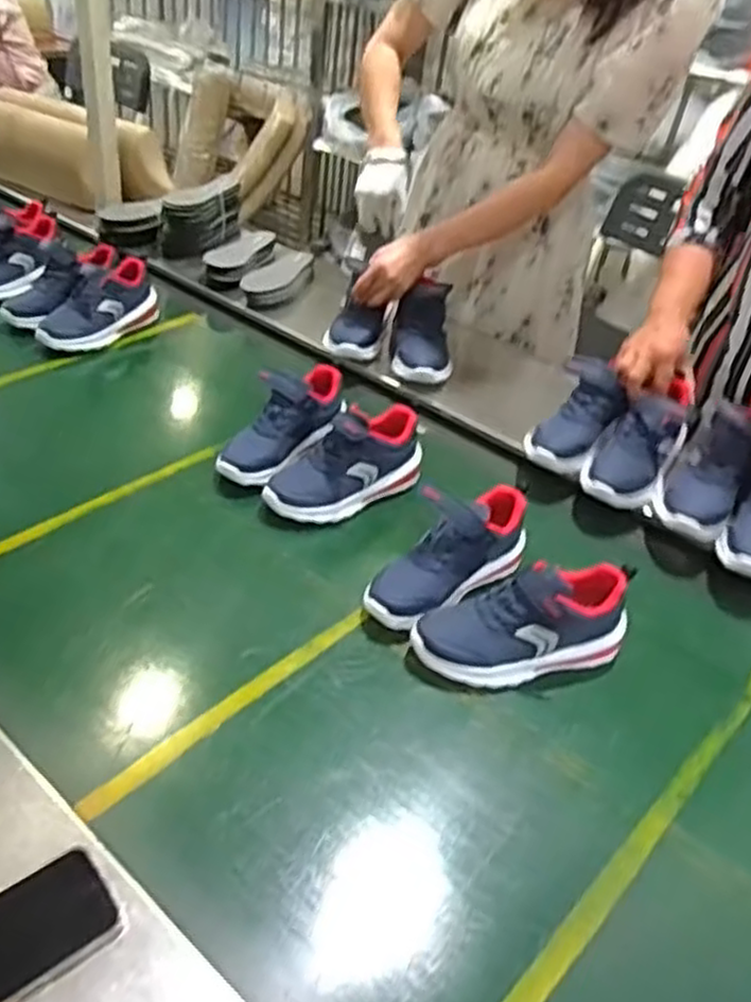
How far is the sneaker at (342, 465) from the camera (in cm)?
98.4
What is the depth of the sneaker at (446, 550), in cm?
86.2
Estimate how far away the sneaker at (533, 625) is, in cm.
79.7
